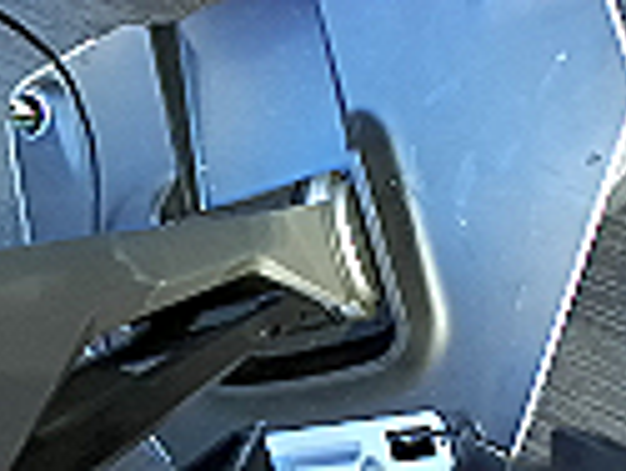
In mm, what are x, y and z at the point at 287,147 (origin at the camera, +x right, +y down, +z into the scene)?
(-25, -89, 450)

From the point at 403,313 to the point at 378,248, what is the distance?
0.195 ft

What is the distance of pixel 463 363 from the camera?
1.176ft

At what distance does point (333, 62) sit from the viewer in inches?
16.57

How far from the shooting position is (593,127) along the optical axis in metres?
0.326

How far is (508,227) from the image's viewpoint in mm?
348

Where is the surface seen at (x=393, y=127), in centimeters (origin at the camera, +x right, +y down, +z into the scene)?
(7.1, -9.6, 38.6)

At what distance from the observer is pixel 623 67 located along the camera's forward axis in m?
0.319

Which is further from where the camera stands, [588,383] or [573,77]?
[588,383]

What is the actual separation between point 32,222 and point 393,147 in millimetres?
434

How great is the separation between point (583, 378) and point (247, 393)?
0.445 metres

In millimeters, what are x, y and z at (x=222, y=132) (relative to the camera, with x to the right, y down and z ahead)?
(-97, -111, 482)

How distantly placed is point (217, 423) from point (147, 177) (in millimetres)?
268

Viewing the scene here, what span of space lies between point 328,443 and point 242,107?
13.69 inches

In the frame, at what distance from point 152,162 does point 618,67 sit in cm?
44.1

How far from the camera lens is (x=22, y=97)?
519 millimetres

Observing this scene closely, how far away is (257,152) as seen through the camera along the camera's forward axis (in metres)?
0.463

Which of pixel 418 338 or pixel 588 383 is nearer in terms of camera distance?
pixel 418 338

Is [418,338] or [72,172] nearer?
[418,338]

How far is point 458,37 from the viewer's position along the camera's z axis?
367 mm

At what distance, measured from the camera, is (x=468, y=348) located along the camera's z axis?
35.8 centimetres
